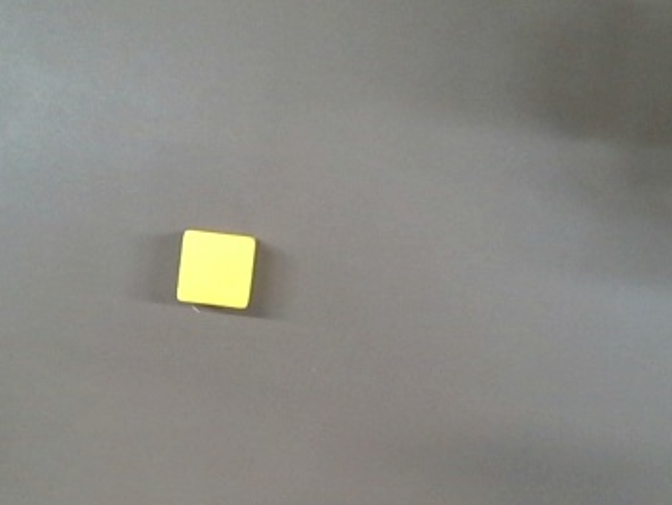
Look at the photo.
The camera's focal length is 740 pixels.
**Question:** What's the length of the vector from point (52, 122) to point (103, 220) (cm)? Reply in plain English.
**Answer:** Straight line: 8 centimetres.

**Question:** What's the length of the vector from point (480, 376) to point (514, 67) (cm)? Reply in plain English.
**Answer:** Straight line: 23 centimetres.

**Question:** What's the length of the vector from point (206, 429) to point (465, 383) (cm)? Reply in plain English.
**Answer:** Straight line: 20 centimetres.

